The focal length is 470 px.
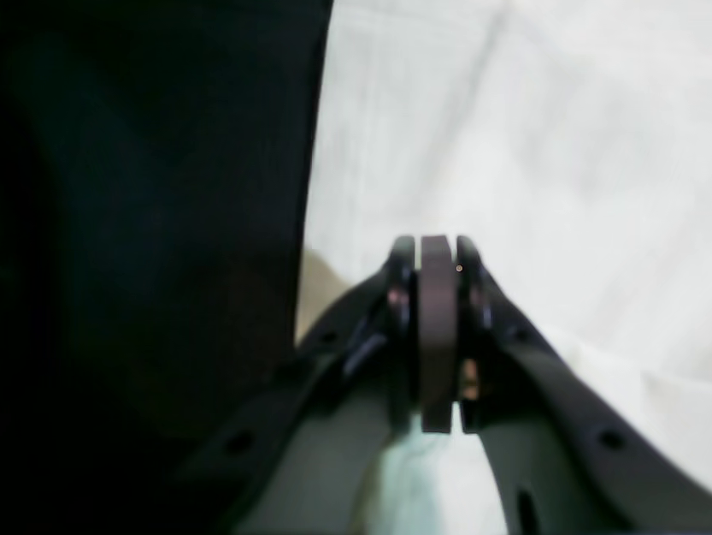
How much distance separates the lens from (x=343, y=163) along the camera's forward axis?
0.173m

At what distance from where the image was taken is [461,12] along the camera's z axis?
0.611 feet

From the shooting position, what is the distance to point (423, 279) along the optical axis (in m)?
0.103

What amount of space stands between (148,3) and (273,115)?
0.067 metres

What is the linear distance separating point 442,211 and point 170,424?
0.361ft

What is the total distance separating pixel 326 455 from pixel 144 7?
0.190 m

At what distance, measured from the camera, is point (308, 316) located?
157 mm

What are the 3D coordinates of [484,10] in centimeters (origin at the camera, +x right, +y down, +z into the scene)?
(5.2, -10.4, 18.6)

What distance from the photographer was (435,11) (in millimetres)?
188

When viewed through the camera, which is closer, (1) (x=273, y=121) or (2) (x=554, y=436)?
(2) (x=554, y=436)

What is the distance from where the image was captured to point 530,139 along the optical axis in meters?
0.169

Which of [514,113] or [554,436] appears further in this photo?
[514,113]

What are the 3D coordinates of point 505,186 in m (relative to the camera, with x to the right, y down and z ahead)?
(0.055, -0.030, 0.165)

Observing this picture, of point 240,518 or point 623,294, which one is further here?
point 623,294

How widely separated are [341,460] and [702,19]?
22.3 centimetres

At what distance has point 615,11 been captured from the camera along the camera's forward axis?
181mm

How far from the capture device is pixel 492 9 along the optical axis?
0.609 feet

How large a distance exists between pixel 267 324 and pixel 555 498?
11.1 cm

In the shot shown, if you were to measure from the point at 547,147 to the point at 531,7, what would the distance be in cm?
6.3

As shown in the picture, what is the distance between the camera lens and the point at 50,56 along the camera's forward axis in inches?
7.38

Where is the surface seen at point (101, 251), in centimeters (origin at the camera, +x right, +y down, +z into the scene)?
(-8.0, -0.5, 16.4)
